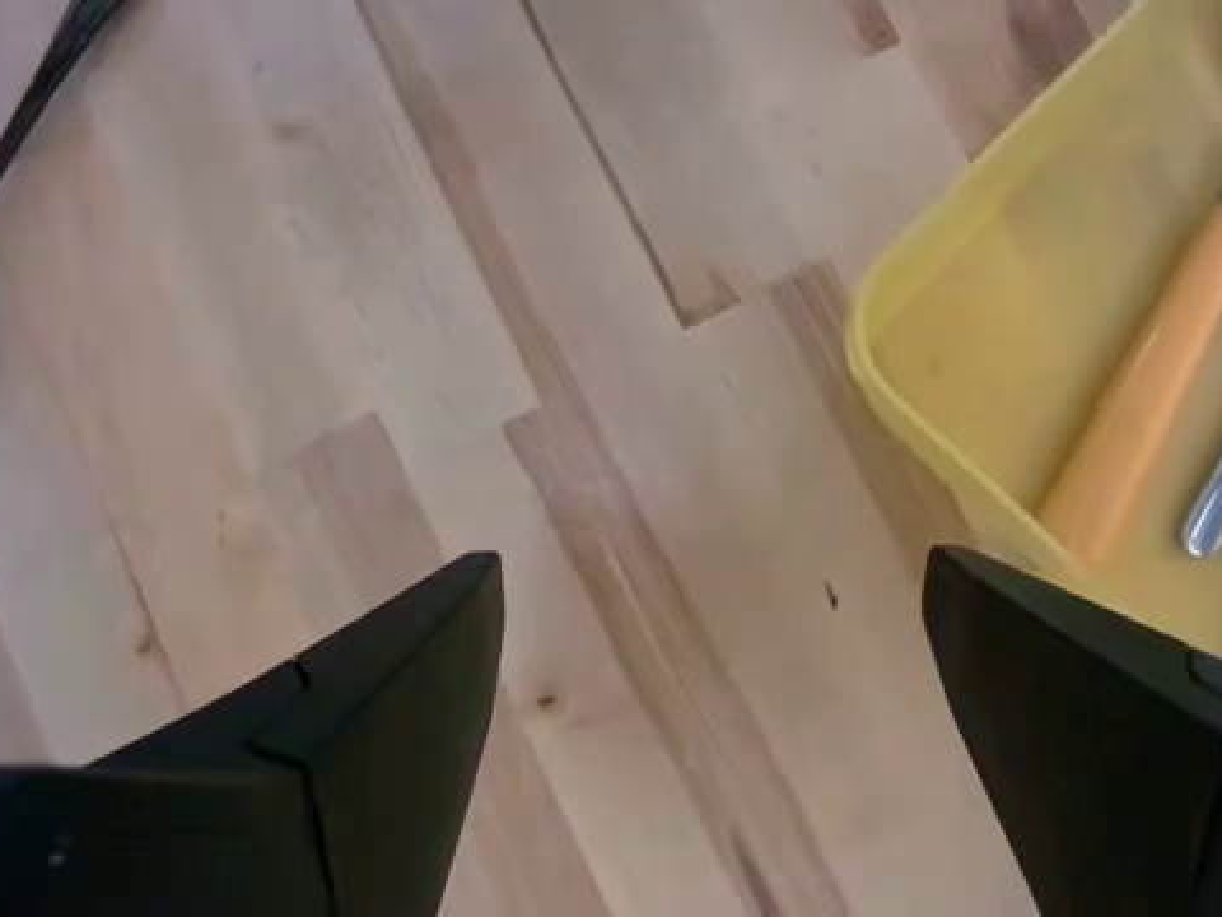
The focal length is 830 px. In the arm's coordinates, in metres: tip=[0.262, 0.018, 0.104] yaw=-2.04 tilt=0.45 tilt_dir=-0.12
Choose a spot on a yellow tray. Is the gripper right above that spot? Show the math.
Yellow tray: at (994, 281)
Spot straight below the gripper: (766, 549)
Error right in the picture ~ 0.060 m
Error up in the picture ~ 0.071 m
Picture right, in the arm's axes = (cos(yaw), sin(yaw)) = (cos(-2.04), sin(-2.04)) = (-0.452, -0.892)
Picture up, in the arm's axes = (-sin(yaw), cos(yaw)) = (0.892, -0.452)
Move = error right * picture right + error up * picture up = 0.060 * (-0.452, -0.892) + 0.071 * (0.892, -0.452) = (0.036, -0.086) m
New position = tip + move = (0.262, 0.018) + (0.036, -0.086) = (0.298, -0.068) m
Distance to move = sqrt(0.036**2 + (-0.086)**2) = 0.093 m
Lined up (within 0.02 m)? 0.093 >= 0.02, so no
